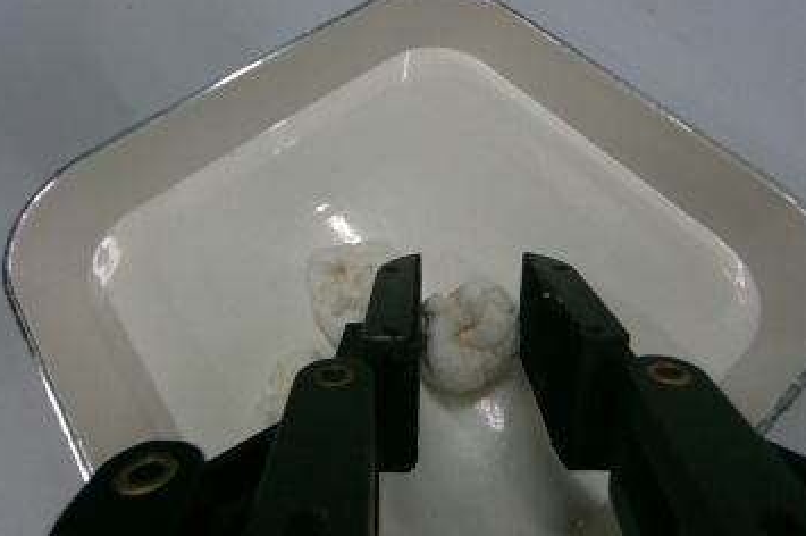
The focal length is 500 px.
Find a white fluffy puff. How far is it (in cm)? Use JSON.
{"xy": [473, 321], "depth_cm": 9.3}
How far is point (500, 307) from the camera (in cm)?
9.5
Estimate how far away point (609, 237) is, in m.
0.127
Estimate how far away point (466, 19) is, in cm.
15.5
